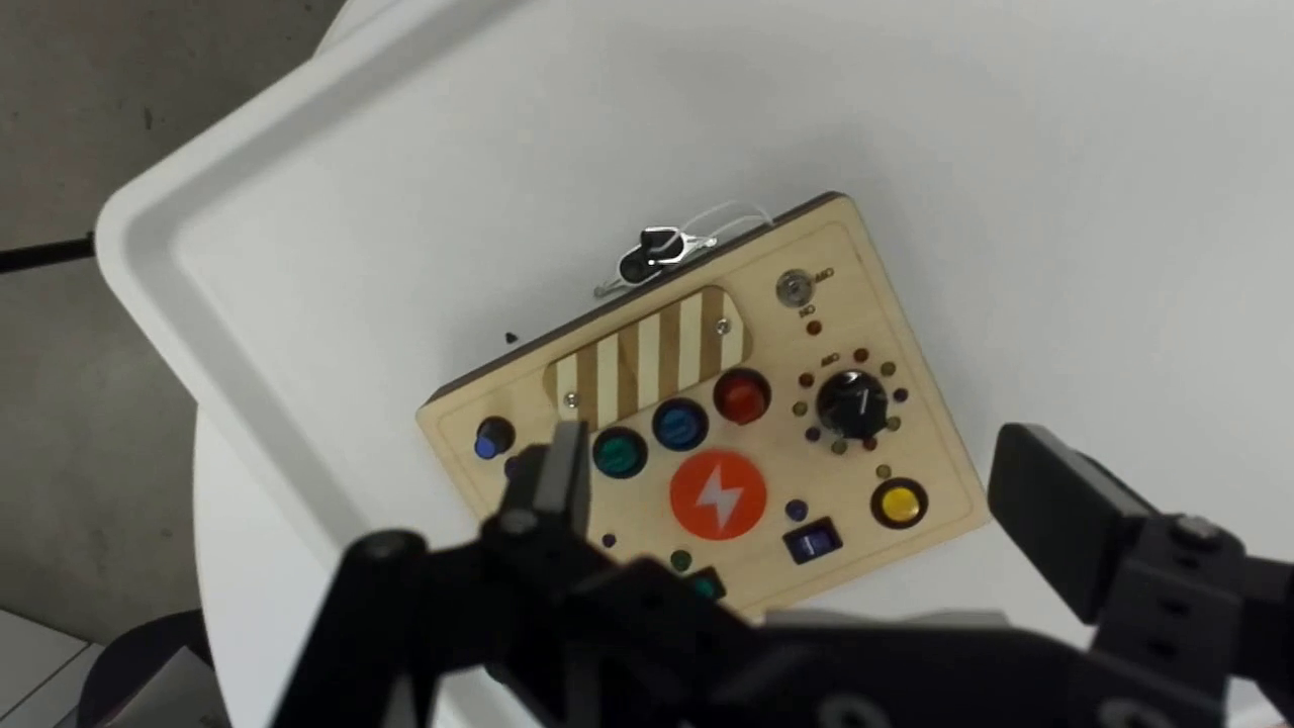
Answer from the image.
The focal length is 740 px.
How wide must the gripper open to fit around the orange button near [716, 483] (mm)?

Probably around 39mm.

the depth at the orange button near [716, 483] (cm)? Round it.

30cm.

